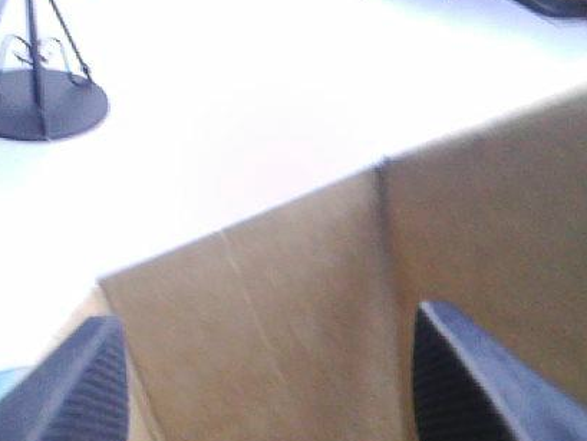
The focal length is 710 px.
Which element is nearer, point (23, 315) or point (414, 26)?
point (23, 315)

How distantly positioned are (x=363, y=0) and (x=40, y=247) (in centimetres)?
268.7

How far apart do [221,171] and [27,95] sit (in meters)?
0.763

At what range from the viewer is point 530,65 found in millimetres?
3653

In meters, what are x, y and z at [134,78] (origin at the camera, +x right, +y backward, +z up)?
(-0.621, -2.715, 0.555)

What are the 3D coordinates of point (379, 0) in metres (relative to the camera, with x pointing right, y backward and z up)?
(0.488, -3.981, 1.246)

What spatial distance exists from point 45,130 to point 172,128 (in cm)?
42.9

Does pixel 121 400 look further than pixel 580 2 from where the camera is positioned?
No

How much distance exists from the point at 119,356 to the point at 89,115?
2.417 m

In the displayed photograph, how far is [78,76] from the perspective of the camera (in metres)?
2.605

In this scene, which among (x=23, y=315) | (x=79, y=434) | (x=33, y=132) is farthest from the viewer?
(x=33, y=132)

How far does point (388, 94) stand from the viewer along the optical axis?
3075mm

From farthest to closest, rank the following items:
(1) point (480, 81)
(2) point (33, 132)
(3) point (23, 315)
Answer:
(1) point (480, 81) > (2) point (33, 132) > (3) point (23, 315)

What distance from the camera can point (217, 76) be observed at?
9.418ft

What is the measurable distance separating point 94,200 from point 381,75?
163.6cm

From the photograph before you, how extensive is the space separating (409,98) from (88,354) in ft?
10.096

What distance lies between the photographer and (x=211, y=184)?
7.314 feet

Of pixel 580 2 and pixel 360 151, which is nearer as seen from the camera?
pixel 360 151

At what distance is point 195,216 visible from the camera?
6.828 feet

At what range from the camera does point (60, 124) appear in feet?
7.641

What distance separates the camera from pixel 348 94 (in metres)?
2.992

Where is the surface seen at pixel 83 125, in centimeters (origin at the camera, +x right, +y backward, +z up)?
(-70.4, -234.3, 31.8)

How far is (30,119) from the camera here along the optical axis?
2.319 meters
